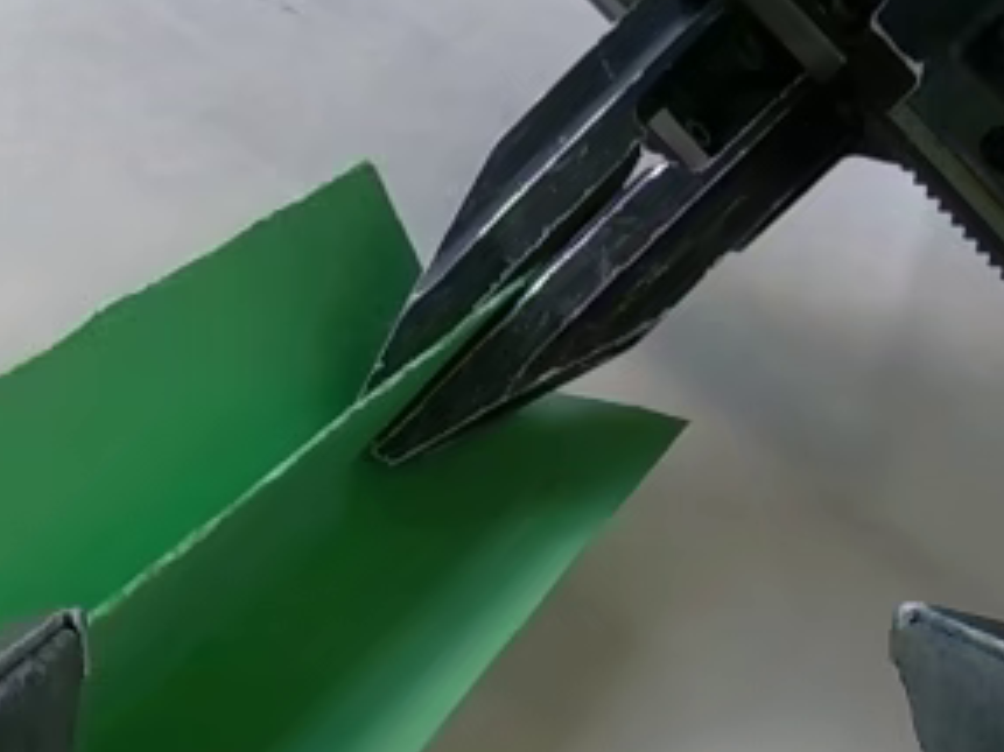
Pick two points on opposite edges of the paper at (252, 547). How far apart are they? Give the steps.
Physical size ≈ 7.1 cm
Endpoints: (29, 364), (451, 710)
Size in pixels = √((451 - 29)² + (710 - 364)²) = 546 px
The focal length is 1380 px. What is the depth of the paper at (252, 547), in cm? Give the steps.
Depth = focal length · physical size / size in pixels = 1380 · 7.1 / 546 = 17.9 cm
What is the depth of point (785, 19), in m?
0.166
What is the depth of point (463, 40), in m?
0.244
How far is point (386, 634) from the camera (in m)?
0.174
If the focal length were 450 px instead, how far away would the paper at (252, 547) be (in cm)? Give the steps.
Depth = focal length · physical size / size in pixels = 450 · 7.1 / 546 = 5.9 cm
